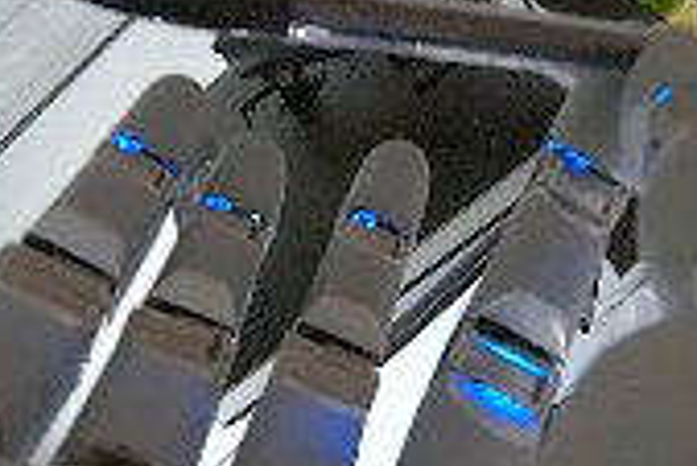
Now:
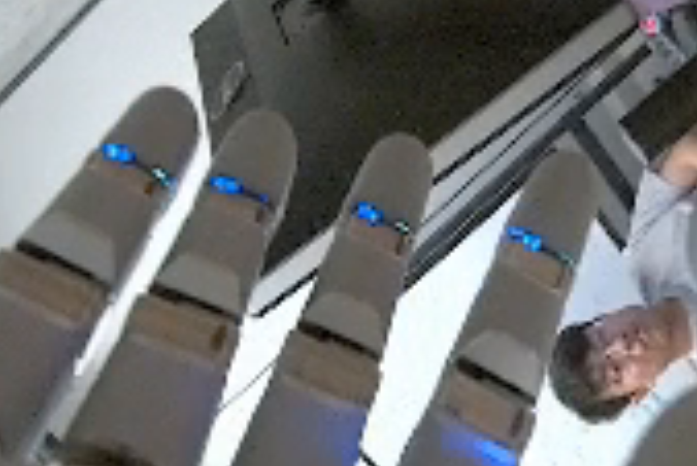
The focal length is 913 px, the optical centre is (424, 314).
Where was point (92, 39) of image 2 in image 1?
[57, 125]
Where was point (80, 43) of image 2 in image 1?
[45, 128]
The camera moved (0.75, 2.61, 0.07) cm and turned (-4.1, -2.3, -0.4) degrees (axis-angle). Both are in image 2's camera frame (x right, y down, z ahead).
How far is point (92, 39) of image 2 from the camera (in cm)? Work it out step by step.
Same point in image 1: (57, 125)
Lens distortion: small, but non-square pixels can throw off triangulation
Estimated depth ≈ 221.0 cm
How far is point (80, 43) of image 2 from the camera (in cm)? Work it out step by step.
Same point in image 1: (45, 128)
Lens distortion: small, but non-square pixels can throw off triangulation
Estimated depth ≈ 221.0 cm
